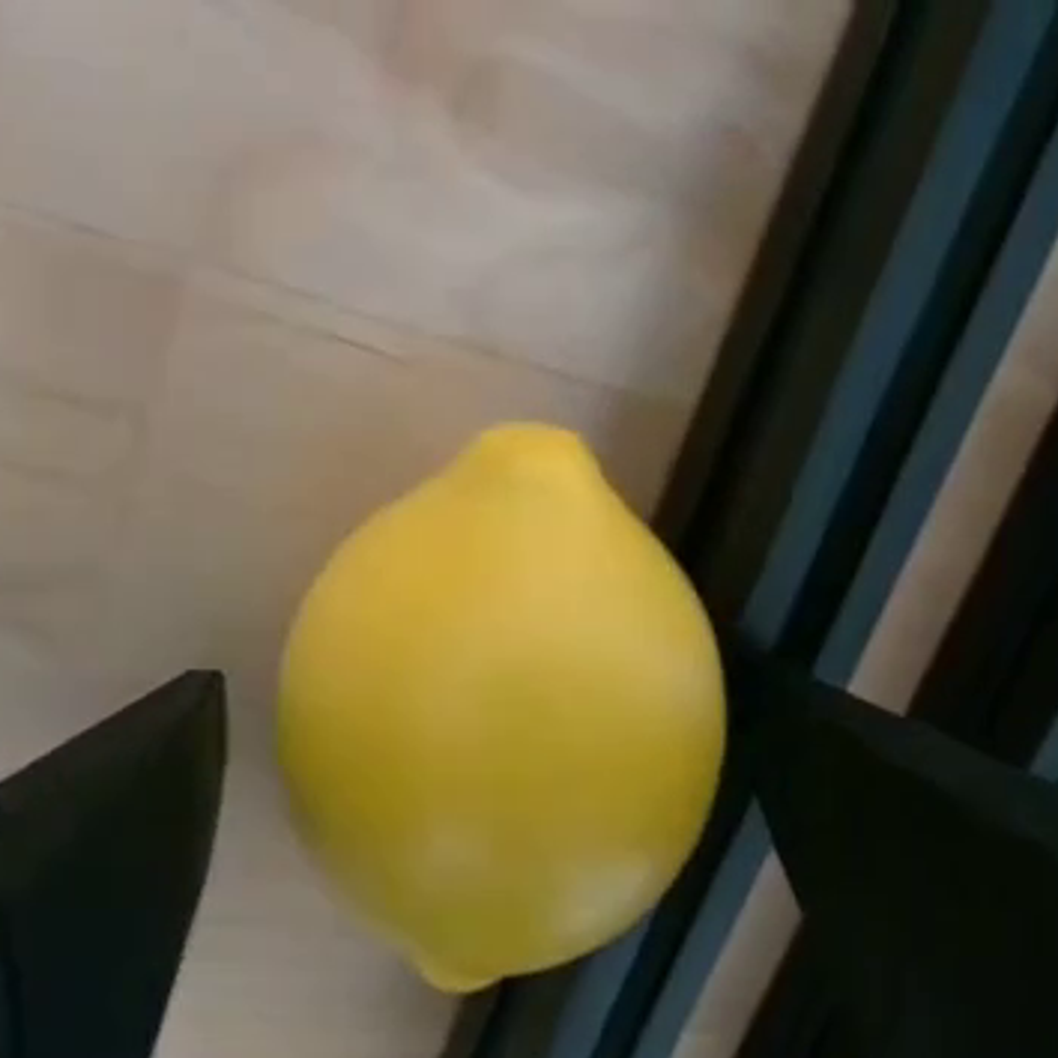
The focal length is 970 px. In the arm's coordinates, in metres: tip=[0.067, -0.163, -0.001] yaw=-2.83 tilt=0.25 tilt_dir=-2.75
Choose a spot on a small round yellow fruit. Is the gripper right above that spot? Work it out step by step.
Small round yellow fruit: pixel (506, 703)
Where the gripper would land: (483, 705)
Error right in the image: about -0.006 m (measured in the arm's xy plane; from this camera angle, the point appears right of the landing spot)
Error up in the image: about 0.011 m
Image right, in the arm's axes = (cos(yaw), sin(yaw)) = (cos(-2.83), sin(-2.83)) = (-0.952, -0.307)
Image up, in the arm's axes = (-sin(yaw), cos(yaw)) = (0.307, -0.952)
Move = error right * image right + error up * image up = -0.006 * (-0.952, -0.307) + 0.011 * (0.307, -0.952) = (0.009, -0.009) m
Target = tip + move = (0.067, -0.163) + (0.009, -0.009) = (0.076, -0.172) m
Distance to move = sqrt(0.009^2 + (-0.009)^2) = 0.013 m
Lined up (within 0.02 m)? 0.013 < 0.02, so yes
